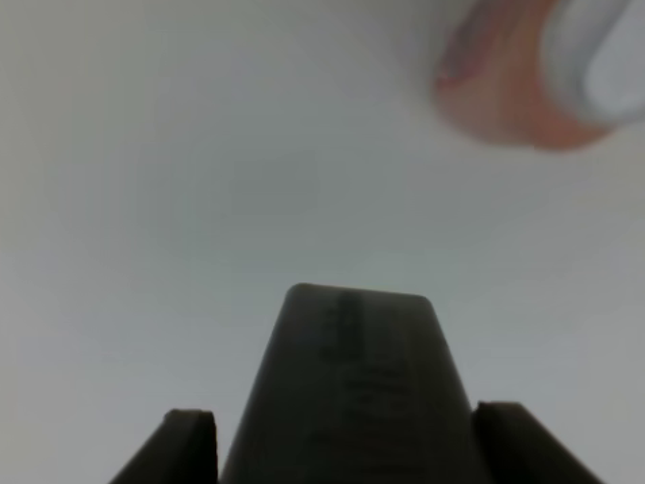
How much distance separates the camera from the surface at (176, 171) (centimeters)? Around 27.0 cm.
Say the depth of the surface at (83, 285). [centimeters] Around 27.8 cm.
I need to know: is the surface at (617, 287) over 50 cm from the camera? Nope.
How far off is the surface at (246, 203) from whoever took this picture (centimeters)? Around 27.3 cm.
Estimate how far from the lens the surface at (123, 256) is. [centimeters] Around 27.6 cm.
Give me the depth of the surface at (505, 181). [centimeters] Around 27.1 cm.
